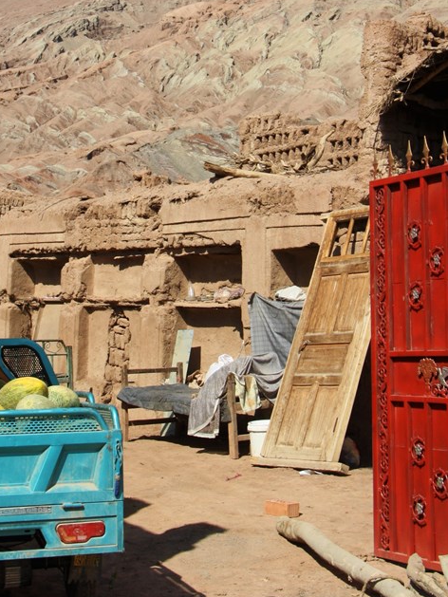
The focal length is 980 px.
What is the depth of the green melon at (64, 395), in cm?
666.0
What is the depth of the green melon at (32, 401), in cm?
627.7
